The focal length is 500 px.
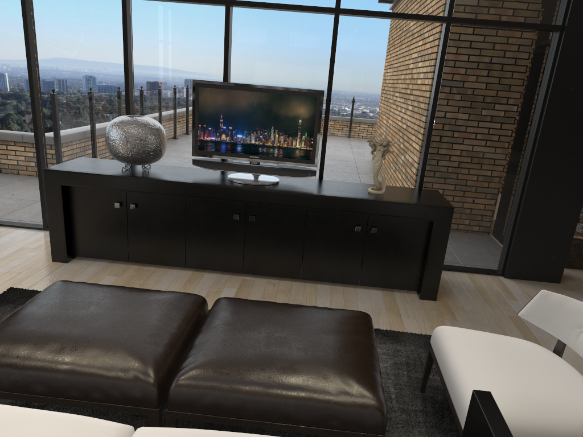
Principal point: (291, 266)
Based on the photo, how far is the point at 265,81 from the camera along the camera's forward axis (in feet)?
13.6

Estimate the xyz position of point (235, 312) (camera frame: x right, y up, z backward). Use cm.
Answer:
(-26, -21, -234)

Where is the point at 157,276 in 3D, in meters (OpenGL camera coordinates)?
(-1.03, -0.08, -3.88)

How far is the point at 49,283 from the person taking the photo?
362 centimetres

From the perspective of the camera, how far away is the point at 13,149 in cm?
452

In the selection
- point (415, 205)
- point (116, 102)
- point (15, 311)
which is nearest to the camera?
point (15, 311)

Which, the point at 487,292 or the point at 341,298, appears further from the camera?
the point at 487,292

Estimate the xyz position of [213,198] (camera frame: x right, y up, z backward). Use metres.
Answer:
(-0.57, 0.51, -3.72)

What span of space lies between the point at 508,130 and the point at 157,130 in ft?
9.26

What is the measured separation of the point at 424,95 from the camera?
410 cm

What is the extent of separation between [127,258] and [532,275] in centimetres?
348

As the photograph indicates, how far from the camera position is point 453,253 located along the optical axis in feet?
14.9

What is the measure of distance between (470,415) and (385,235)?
250 centimetres

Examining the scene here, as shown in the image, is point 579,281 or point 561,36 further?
point 579,281

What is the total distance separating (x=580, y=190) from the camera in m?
4.16

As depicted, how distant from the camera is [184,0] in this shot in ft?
12.9

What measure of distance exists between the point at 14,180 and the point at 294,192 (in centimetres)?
275

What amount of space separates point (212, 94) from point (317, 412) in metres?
2.73

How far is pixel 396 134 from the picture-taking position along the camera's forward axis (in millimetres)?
4216

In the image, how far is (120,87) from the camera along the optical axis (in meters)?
4.26

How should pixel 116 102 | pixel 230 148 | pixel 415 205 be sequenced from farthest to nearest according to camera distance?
pixel 116 102, pixel 230 148, pixel 415 205

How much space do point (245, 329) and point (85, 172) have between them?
2278 mm
